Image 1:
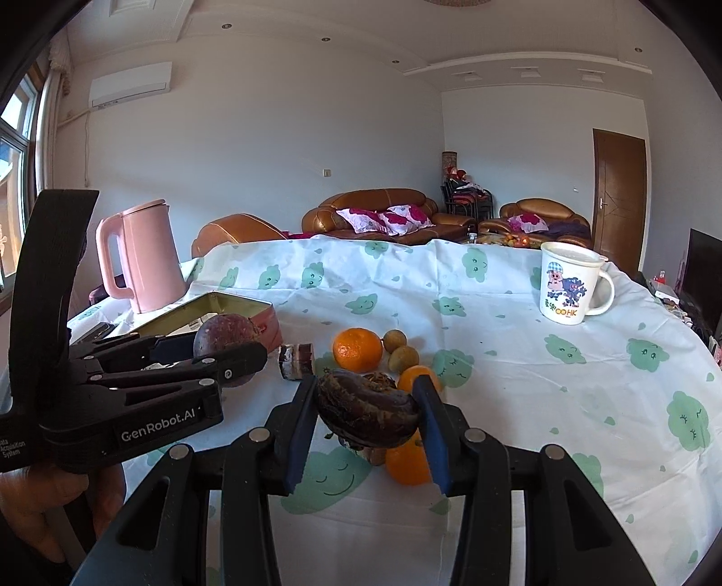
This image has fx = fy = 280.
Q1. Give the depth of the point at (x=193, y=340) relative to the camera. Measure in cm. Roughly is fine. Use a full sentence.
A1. The depth of the point at (x=193, y=340) is 17cm.

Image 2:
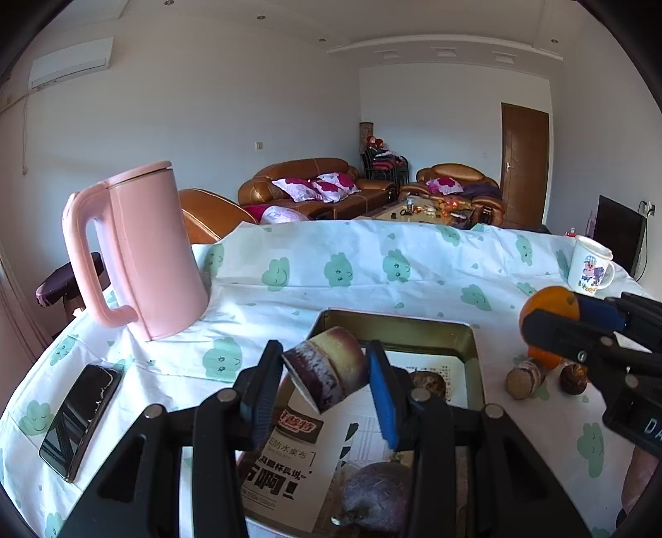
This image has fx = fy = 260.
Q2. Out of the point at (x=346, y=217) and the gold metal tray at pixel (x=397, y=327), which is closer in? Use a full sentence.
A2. Weighing the point at (x=346, y=217) against the gold metal tray at pixel (x=397, y=327) for camera distance, the nearer is the gold metal tray at pixel (x=397, y=327).

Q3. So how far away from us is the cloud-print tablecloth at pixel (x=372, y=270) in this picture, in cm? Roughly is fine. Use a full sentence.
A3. Along the camera's viewing axis, the cloud-print tablecloth at pixel (x=372, y=270) is 39cm out.

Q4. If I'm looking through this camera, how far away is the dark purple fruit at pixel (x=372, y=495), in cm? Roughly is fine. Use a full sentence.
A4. The camera sees the dark purple fruit at pixel (x=372, y=495) at a depth of 9cm.

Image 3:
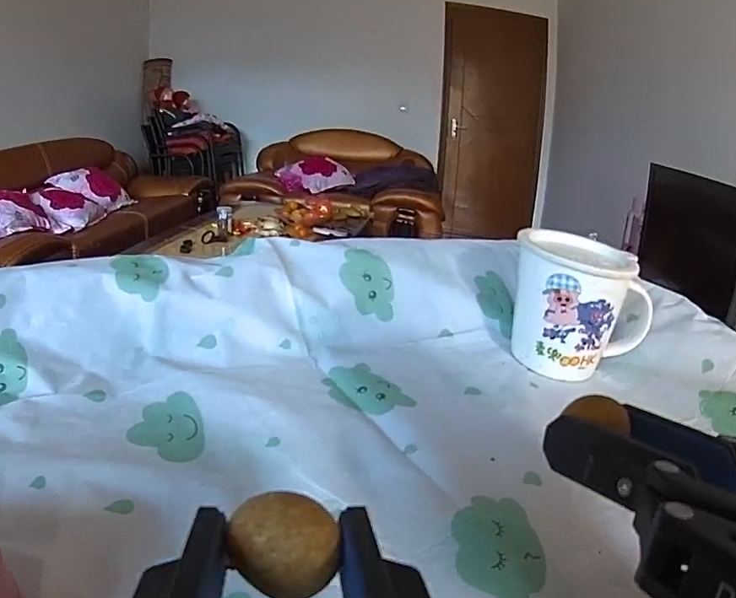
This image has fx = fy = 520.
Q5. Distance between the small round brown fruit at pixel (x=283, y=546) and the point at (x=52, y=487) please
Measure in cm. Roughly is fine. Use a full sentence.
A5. The real-world distance between the small round brown fruit at pixel (x=283, y=546) and the point at (x=52, y=487) is approximately 17cm.

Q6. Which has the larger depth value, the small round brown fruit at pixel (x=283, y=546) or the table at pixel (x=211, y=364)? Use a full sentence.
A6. In this photo, of the small round brown fruit at pixel (x=283, y=546) and the table at pixel (x=211, y=364), the more distant one is the table.

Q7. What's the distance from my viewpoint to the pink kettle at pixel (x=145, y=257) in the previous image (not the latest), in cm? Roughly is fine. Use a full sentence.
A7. The pink kettle at pixel (x=145, y=257) in the previous image (not the latest) is at a depth of 24cm.

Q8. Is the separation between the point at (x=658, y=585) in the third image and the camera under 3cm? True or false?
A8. false

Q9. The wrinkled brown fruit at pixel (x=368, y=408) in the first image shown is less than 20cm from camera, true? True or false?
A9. true

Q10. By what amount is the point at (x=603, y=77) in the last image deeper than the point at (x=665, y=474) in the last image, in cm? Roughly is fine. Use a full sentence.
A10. The point at (x=603, y=77) in the last image is more remote from the camera than the point at (x=665, y=474) in the last image by 307cm.

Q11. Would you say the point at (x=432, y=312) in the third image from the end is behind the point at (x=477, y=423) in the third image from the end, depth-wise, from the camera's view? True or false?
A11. true

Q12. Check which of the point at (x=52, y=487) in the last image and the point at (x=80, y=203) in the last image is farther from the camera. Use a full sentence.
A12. Of the pair the point at (x=52, y=487) in the last image and the point at (x=80, y=203) in the last image, the one farther out is the point at (x=80, y=203) in the last image.

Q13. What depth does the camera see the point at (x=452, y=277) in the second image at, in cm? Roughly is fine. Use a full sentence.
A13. The range from the camera to the point at (x=452, y=277) in the second image is 37cm.

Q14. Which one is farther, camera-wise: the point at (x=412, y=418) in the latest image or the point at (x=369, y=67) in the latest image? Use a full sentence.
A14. Comparing how far the point at (x=412, y=418) in the latest image and the point at (x=369, y=67) in the latest image are from the camera, the farther is the point at (x=369, y=67) in the latest image.

